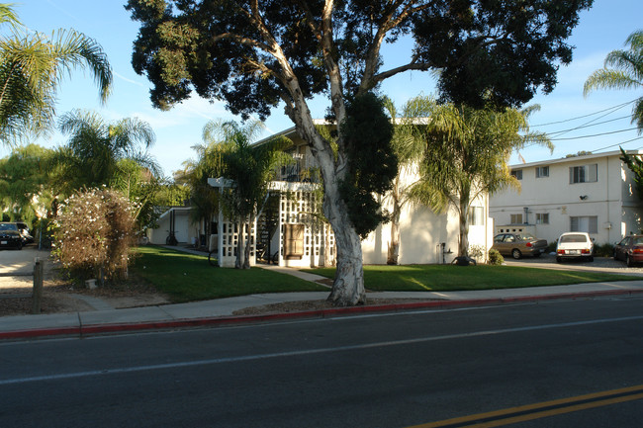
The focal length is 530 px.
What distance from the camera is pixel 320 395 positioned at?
5.57 meters

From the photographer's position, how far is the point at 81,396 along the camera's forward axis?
5562 millimetres

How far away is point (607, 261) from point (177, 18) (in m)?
26.0

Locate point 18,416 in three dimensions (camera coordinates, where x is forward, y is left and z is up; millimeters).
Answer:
(4922, 2815, -1883)

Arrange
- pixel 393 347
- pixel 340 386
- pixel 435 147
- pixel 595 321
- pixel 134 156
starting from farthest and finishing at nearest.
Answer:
pixel 435 147
pixel 134 156
pixel 595 321
pixel 393 347
pixel 340 386

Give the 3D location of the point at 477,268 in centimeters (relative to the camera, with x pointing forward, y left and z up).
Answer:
(2119, -623, -217)

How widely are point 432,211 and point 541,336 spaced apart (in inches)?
597

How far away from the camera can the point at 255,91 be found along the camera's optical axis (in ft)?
49.5

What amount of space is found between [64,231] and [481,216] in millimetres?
18745

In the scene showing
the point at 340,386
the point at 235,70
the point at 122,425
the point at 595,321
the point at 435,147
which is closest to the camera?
the point at 122,425

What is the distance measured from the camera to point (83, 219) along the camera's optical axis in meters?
13.2

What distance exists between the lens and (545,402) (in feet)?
17.4

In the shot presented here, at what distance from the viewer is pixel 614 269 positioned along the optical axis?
956 inches

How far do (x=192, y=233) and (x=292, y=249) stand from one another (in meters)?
20.2

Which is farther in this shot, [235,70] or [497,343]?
[235,70]

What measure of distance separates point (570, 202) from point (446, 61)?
84.0ft

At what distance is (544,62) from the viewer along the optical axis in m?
11.6

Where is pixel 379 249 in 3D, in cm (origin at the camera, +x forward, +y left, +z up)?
(2277, -249, -153)

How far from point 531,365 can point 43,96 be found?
1067cm

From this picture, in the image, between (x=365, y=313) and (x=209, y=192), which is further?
(x=209, y=192)

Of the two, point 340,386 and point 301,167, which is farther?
point 301,167

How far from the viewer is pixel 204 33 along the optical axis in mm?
11898

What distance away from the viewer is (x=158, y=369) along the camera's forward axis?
673 cm
